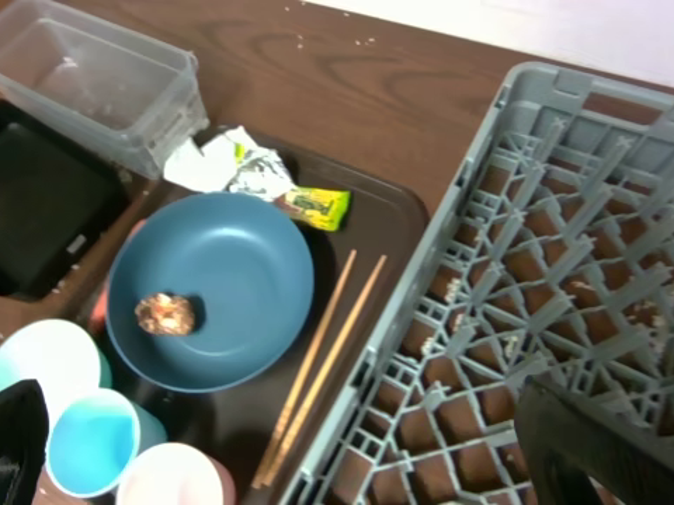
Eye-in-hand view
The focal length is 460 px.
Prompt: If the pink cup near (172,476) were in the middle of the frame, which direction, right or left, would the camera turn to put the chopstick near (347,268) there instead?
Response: Right

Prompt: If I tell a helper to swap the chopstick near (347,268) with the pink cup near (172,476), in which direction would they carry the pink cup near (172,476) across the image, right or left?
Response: Right

